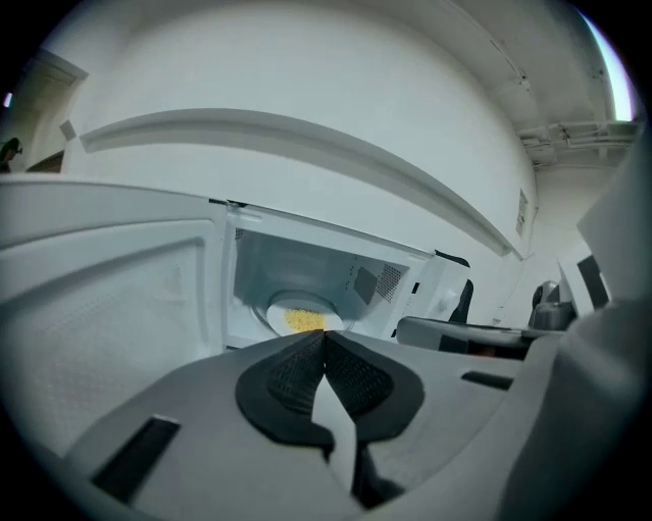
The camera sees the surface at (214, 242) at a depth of 0.148 m.
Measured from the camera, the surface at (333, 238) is 0.202 m away.
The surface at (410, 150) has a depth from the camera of 0.693 m.
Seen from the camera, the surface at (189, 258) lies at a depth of 0.117 m.
